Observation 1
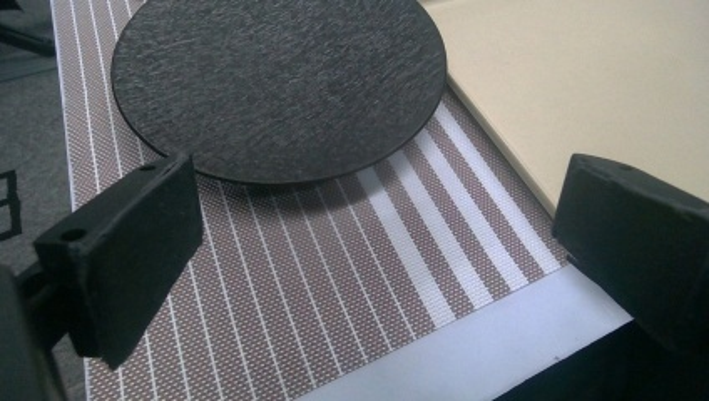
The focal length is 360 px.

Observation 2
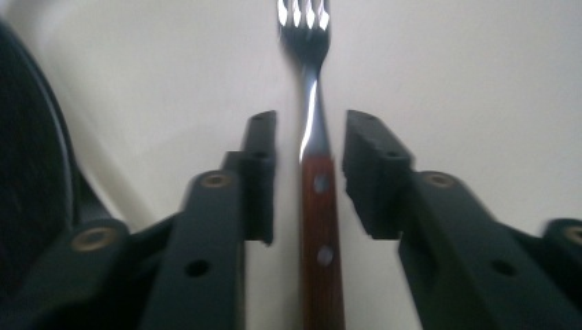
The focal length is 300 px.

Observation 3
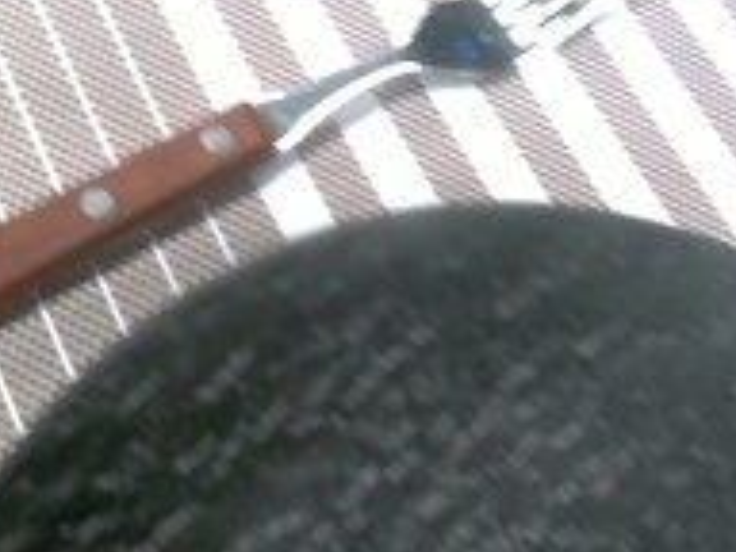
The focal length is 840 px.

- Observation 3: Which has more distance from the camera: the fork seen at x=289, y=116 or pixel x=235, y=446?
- the fork seen at x=289, y=116
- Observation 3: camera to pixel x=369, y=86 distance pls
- 190 mm
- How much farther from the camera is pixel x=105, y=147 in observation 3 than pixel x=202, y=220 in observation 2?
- 110 mm
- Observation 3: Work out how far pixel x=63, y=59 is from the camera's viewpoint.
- 183 mm
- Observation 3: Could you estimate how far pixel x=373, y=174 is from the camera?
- 181 mm
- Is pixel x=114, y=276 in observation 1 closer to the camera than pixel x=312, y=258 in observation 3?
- yes
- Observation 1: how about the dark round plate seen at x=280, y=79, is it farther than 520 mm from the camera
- no
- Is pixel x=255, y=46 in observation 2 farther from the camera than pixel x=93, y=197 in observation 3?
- no
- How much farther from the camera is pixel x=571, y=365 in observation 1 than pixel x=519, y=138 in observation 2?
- 28 mm
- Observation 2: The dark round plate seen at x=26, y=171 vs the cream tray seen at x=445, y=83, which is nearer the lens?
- the dark round plate
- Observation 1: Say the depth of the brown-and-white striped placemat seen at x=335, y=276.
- 187 mm
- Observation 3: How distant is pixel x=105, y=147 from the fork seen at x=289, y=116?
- 40 mm
